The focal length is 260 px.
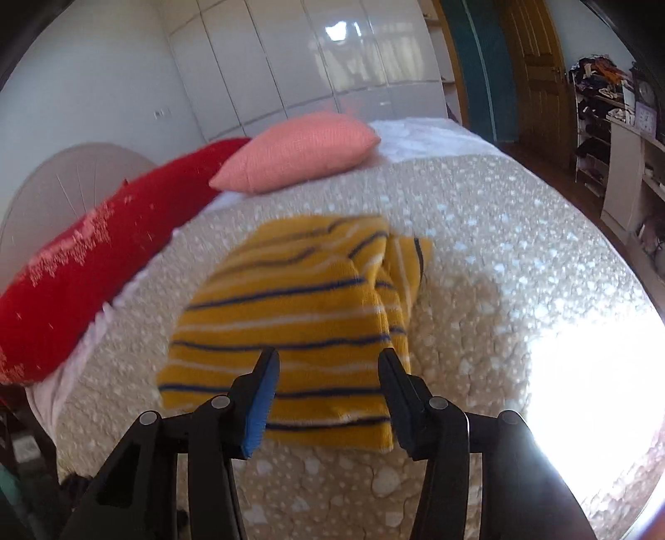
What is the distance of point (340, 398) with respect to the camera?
14.2 centimetres

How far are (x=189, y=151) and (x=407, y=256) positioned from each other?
2.325 metres

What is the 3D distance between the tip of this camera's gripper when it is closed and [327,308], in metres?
0.055

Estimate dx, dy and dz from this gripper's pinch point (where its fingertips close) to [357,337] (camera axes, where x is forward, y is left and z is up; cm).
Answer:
(3.9, -1.9, 0.2)

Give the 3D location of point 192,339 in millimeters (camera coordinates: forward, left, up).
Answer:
(193, 116, -45)

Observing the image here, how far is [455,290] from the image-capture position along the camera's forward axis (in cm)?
22.5

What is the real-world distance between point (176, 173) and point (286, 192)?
0.425 meters

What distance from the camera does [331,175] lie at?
1.843 ft

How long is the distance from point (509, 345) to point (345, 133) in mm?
486

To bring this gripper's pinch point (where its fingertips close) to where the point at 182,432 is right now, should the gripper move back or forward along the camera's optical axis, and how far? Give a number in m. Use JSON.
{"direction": "back", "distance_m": 0.067}

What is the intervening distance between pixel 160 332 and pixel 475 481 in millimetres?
402

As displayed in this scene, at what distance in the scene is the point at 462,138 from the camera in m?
0.601

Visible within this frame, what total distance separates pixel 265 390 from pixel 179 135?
7.857ft

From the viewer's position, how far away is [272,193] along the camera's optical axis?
59.2 cm

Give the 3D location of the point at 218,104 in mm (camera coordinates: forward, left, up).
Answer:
(1688, 969, 1614)

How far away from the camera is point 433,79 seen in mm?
1350

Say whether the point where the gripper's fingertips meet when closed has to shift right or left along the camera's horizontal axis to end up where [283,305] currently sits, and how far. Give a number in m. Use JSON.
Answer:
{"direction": "left", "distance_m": 0.035}

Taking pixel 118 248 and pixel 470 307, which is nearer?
pixel 470 307

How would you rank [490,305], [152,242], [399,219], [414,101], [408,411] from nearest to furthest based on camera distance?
[408,411] < [490,305] < [399,219] < [152,242] < [414,101]

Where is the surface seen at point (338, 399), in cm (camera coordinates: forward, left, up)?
(14.1, -0.6, -6.8)

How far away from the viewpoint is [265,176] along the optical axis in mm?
546

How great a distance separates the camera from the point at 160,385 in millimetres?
165

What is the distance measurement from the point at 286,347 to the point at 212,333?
2.81 inches

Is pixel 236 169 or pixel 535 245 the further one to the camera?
pixel 236 169

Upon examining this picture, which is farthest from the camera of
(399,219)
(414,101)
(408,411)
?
(414,101)

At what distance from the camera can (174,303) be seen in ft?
1.184

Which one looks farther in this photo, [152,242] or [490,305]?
[152,242]
